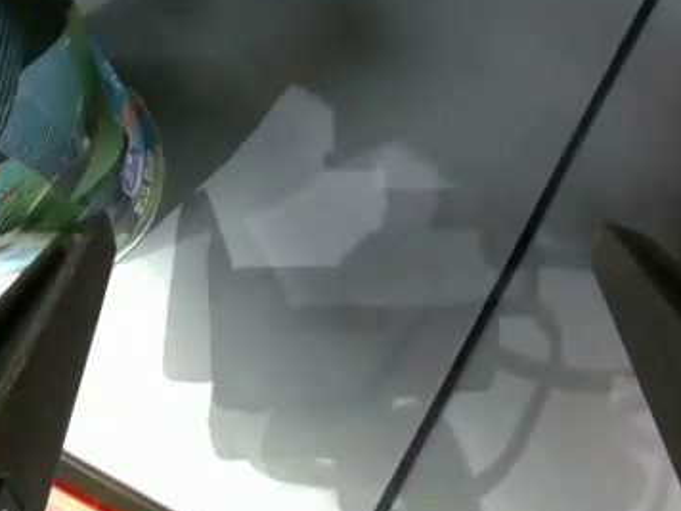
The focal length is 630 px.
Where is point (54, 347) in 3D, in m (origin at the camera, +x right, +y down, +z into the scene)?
(-0.044, 0.014, 0.094)

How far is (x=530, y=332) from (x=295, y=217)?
0.279 ft

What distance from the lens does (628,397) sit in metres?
0.210

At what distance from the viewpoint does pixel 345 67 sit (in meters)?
0.207

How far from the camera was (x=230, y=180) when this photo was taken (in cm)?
19.6

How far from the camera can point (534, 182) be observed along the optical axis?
8.37 inches

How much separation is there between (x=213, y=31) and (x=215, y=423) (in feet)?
0.403

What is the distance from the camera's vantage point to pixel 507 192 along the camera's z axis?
211 millimetres

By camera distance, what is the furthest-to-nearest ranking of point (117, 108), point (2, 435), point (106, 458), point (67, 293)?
point (106, 458) > point (117, 108) > point (67, 293) > point (2, 435)

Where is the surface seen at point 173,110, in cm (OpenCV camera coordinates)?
(-5.3, -4.6, 19.5)

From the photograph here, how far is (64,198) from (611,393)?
178 mm

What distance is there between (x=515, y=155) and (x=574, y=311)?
2.17 inches

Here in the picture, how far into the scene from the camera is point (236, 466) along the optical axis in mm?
183

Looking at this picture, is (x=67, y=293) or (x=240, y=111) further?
(x=240, y=111)

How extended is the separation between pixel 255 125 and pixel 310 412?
0.301ft

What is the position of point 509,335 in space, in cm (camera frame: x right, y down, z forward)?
(5.4, 2.6, 20.5)

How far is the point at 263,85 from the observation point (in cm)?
20.1

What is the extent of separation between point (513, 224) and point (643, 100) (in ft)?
0.209

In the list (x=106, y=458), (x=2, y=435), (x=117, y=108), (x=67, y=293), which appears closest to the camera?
(x=2, y=435)

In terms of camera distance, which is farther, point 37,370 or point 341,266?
point 341,266

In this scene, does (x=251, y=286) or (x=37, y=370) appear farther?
(x=251, y=286)

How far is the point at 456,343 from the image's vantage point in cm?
20.2

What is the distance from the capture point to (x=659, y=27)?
0.217 m
